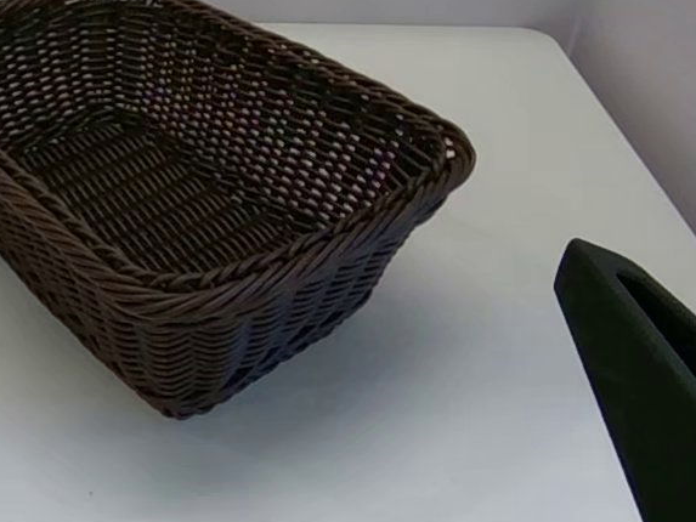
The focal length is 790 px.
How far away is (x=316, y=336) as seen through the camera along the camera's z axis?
357 millimetres

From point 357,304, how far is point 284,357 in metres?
0.048

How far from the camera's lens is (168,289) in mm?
262

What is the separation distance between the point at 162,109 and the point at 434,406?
25.6 cm

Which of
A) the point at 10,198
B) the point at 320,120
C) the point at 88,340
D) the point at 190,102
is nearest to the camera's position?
the point at 10,198

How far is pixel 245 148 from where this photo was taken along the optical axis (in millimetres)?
449

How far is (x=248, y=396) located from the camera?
1.126 ft

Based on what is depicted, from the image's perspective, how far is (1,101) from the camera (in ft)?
1.437

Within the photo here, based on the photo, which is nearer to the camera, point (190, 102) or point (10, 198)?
point (10, 198)

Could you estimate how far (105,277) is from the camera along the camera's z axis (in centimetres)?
26.4

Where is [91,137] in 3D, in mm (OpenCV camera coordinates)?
(-162, -79, 480)

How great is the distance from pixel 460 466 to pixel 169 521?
0.393 ft

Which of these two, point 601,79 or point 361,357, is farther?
point 601,79

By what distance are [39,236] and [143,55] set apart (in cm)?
22.2

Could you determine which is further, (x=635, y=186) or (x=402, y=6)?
(x=402, y=6)

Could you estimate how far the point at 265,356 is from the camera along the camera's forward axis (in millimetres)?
330

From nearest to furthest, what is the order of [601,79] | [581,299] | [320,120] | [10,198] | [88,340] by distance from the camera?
1. [581,299]
2. [10,198]
3. [88,340]
4. [320,120]
5. [601,79]

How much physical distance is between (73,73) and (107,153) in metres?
0.057

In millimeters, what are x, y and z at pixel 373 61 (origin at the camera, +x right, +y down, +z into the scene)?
(16, -154, 632)

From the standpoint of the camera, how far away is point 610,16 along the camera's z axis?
2.183ft

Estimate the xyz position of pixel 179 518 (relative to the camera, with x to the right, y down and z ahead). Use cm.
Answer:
(-6.4, 9.9, 28.9)

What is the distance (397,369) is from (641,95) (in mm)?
351

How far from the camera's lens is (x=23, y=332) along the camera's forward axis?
1.160ft
